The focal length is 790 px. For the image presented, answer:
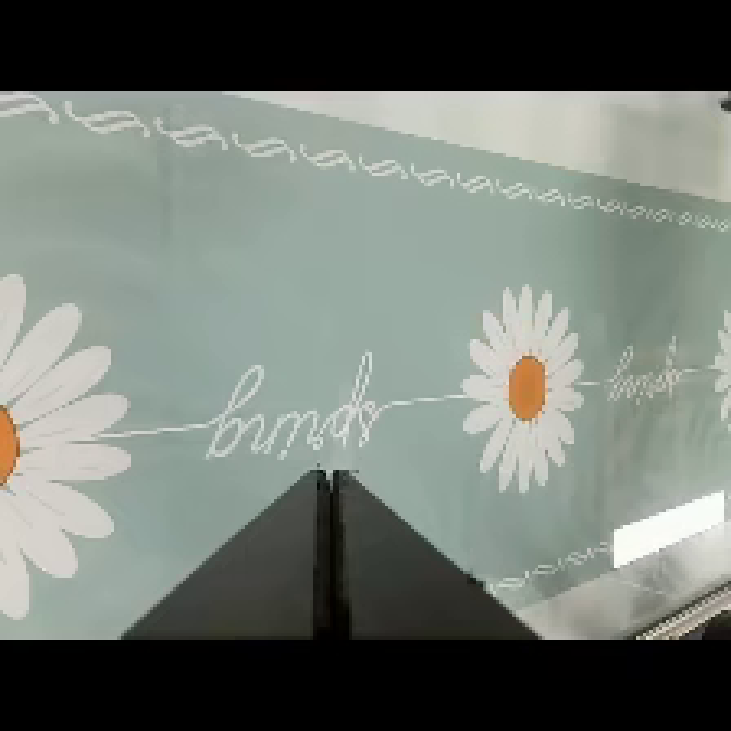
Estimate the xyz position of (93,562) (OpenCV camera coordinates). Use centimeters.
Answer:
(-9.0, 6.7, 28.6)

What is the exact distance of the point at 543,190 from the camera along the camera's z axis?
0.459 metres

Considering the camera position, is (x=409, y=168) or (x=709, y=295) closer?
(x=409, y=168)

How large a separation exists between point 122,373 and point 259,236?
83 mm

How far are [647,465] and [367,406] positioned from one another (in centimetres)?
28.1

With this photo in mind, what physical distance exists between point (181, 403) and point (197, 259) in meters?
0.057

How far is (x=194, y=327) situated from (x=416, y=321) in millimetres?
128

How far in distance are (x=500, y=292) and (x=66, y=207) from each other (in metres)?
0.248

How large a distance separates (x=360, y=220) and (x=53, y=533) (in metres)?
0.192

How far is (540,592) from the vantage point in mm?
478

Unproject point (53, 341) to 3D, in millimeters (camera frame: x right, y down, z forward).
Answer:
(-100, -13, 273)

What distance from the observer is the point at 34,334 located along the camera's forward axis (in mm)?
268

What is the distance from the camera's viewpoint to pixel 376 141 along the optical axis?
36.9cm

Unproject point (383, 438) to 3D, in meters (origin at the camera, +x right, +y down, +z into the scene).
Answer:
(0.021, 0.030, 0.382)

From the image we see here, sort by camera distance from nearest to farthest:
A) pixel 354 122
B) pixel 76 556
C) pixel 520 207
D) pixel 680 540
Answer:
pixel 76 556 → pixel 354 122 → pixel 520 207 → pixel 680 540

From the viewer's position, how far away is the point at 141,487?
0.298 meters

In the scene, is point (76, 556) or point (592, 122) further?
point (592, 122)

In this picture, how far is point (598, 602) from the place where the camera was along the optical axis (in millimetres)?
523

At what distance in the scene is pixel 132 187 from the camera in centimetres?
29.0

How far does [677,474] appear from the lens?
1.930 feet

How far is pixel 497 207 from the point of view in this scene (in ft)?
1.416

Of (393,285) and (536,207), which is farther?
(536,207)

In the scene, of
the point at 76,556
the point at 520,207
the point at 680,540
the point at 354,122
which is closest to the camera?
the point at 76,556
